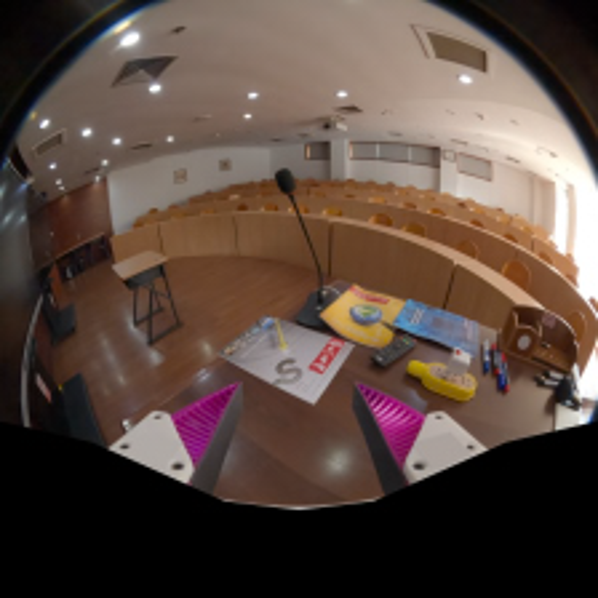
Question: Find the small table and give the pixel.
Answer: (148,276)

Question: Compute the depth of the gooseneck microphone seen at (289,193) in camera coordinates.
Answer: Approximately 1.4 feet.

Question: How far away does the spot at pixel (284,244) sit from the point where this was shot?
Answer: Maybe 11.2 feet.

